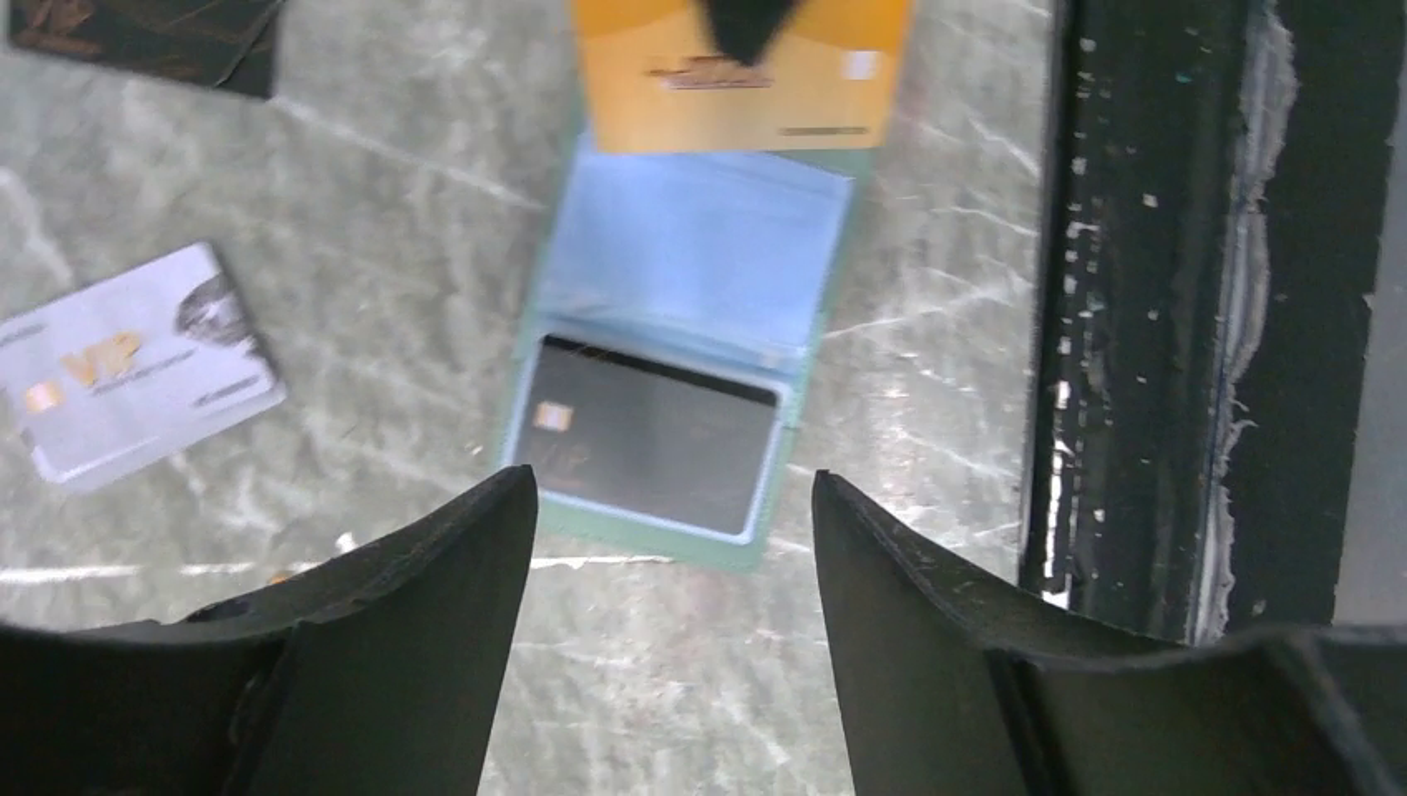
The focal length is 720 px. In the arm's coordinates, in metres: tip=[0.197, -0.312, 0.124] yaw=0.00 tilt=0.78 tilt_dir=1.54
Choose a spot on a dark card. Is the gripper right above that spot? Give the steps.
Dark card: at (642, 431)
Going straight down, the gripper lands at: (674, 419)
Offset right in the picture ≈ -0.011 m
Offset up in the picture ≈ -0.005 m
Picture right, in the arm's axes = (cos(yaw), sin(yaw)) = (cos(0.00), sin(0.00)) = (1.000, 0.000)
Picture up, in the arm's axes = (-sin(yaw), cos(yaw)) = (0.000, 1.000)
Move = offset right × picture right + offset up × picture up = -0.011 × (1.000, 0.000) + (-0.005) × (0.000, 1.000) = (-0.011, -0.005) m
Goal = tip + move = (0.197, -0.312) + (-0.011, -0.005) = (0.186, -0.317) m
Length of the move = √((-0.011)² + (-0.005)²) = 0.012 m
Lined up (within 0.02 m)? 0.012 < 0.02, so yes
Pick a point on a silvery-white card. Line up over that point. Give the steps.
Silvery-white card: at (133, 364)
Going straight down, the gripper lands at: (674, 419)
Offset right in the picture ≈ -0.187 m
Offset up in the picture ≈ 0.017 m
Picture right, in the arm's axes = (cos(yaw), sin(yaw)) = (cos(0.00), sin(0.00)) = (1.000, 0.000)
Picture up, in the arm's axes = (-sin(yaw), cos(yaw)) = (0.000, 1.000)
Move = offset right × picture right + offset up × picture up = -0.187 × (1.000, 0.000) + 0.017 × (0.000, 1.000) = (-0.187, 0.017) m
Goal = tip + move = (0.197, -0.312) + (-0.187, 0.017) = (0.010, -0.295) m
Length of the move = √((-0.187)² + 0.017²) = 0.188 m
Already lined up (within 0.02 m)? 0.188 ≥ 0.02, so no
